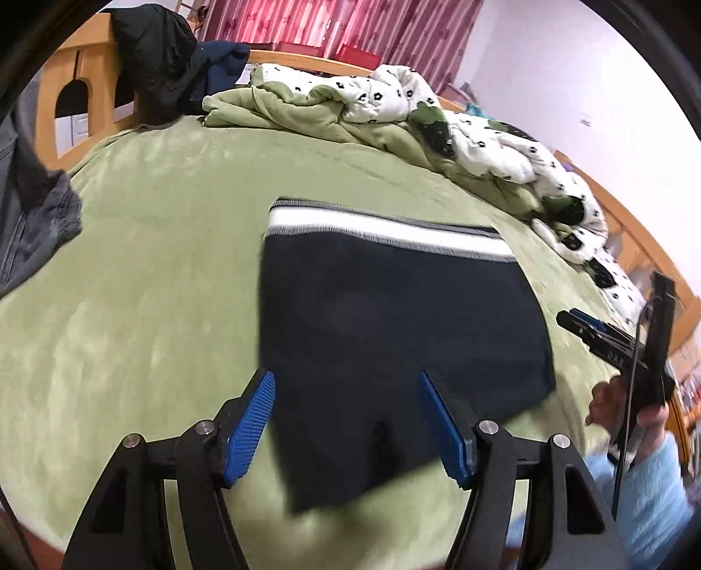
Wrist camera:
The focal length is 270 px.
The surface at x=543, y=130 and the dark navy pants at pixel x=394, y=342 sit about 208.0 centimetres from each other.
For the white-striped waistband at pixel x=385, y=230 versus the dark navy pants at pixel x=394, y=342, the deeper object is the white-striped waistband.
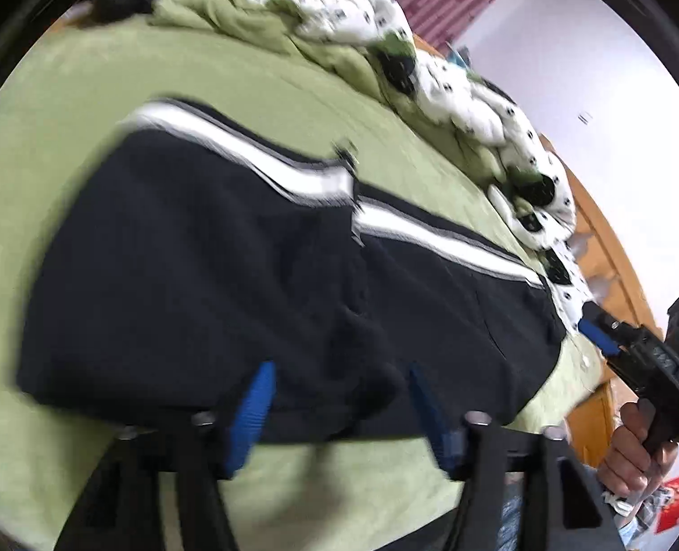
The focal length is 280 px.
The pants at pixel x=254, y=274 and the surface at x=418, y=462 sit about 18.6 centimetres from each other.
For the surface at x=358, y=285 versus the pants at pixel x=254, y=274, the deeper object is the surface at x=358, y=285.
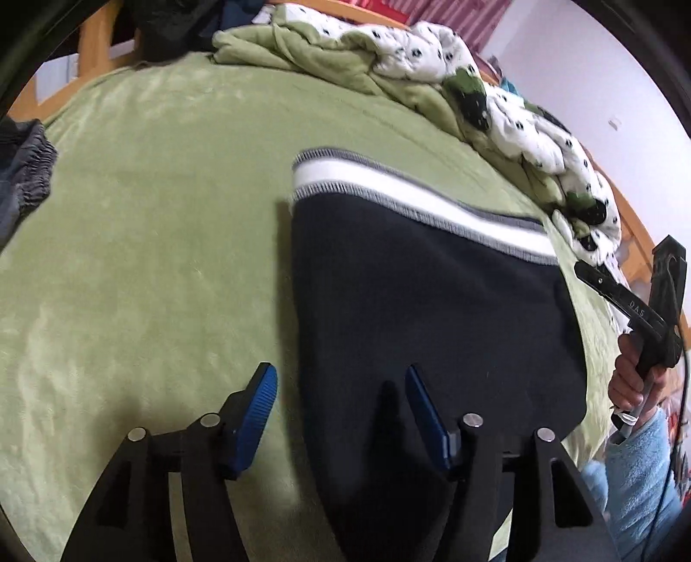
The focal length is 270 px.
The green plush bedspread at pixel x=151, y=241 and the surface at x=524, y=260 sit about 34.4 centimetres from each other.
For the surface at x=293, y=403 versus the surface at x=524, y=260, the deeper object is the surface at x=524, y=260.
